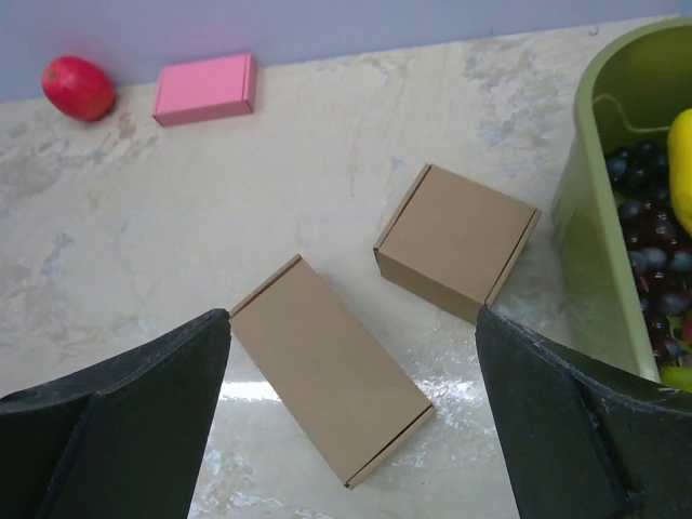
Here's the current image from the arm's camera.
From where the picture was taken, pixel (152,300) is about 18.3 inches away.
The estimated depth of pixel (514,480) from the camera is 4.5 inches.
Pixel (27,289) sits 19.7 inches from the camera.
